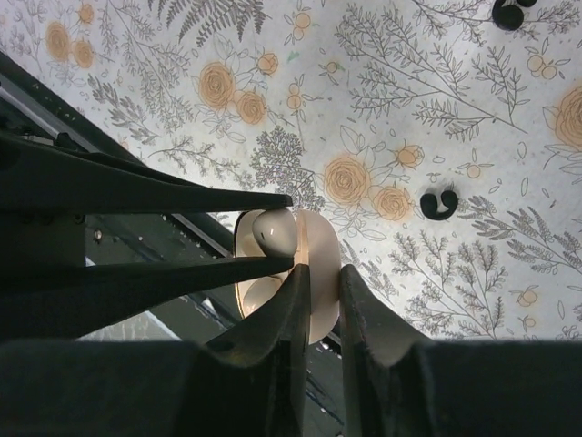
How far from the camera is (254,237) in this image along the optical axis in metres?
0.15

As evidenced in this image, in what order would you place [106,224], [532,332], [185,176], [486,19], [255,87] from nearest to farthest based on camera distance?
[486,19] < [532,332] < [255,87] < [185,176] < [106,224]

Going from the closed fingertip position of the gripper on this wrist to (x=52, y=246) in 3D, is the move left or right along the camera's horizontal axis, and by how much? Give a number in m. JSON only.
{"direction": "left", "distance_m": 0.093}

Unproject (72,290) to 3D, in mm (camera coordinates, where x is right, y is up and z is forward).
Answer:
(-52, -17, 99)

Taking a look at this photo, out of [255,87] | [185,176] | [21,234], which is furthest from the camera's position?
[185,176]

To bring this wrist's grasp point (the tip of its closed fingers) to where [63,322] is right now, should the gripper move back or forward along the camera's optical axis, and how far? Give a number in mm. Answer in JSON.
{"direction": "back", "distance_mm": 51}

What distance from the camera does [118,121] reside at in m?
0.43

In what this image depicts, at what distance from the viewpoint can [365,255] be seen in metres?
0.32

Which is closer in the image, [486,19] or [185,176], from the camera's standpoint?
[486,19]

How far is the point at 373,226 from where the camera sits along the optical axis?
31.5 cm

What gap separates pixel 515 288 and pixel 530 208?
6.0 cm

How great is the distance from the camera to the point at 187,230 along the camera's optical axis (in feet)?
1.37

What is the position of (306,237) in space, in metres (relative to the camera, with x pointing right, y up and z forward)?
(0.006, -0.007, 0.140)

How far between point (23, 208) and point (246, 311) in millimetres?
87

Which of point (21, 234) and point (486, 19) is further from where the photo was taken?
point (486, 19)

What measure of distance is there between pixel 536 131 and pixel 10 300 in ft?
0.92

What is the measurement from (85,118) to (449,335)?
43.6cm

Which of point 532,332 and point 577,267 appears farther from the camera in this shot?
point 532,332

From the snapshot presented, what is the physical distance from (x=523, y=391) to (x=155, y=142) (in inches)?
16.57

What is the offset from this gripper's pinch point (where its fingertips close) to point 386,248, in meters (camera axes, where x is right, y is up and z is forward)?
(0.065, -0.005, 0.165)

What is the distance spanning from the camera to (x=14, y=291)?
95mm

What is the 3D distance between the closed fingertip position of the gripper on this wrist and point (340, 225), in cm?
18.4

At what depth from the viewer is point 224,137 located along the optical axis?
368 mm

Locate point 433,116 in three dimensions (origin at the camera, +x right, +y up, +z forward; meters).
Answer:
(0.102, 0.073, 0.274)

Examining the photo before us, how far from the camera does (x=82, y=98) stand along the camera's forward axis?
0.45 metres

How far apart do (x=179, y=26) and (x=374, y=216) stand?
0.24 m

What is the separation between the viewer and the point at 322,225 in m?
0.15
